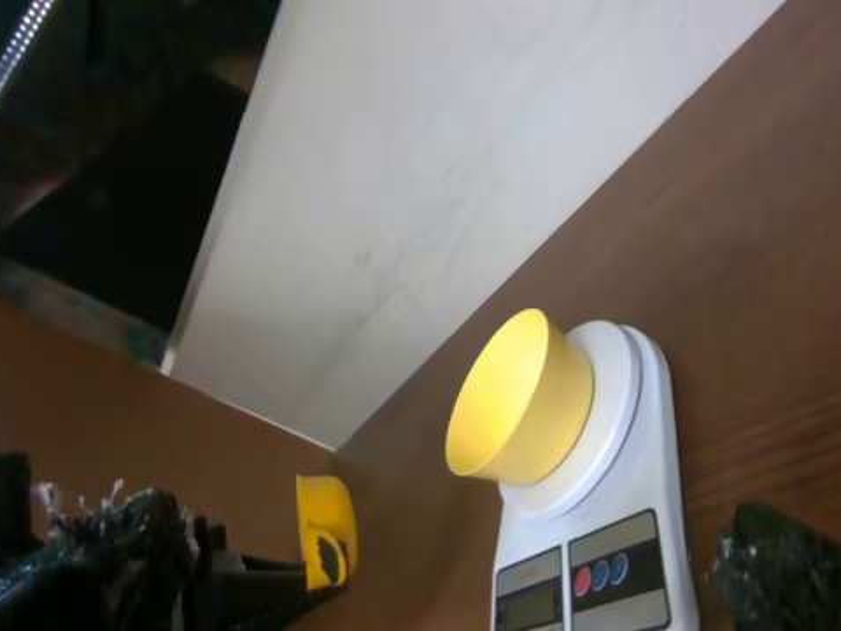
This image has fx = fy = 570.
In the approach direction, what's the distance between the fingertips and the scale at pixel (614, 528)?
15.6cm ahead.

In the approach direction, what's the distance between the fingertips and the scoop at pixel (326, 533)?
16.5cm ahead.

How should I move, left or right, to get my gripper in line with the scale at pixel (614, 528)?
Easy: right.

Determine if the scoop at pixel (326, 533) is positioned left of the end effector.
Yes

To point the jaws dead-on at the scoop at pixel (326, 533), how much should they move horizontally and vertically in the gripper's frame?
Move 7.5cm left and 17.1cm down.

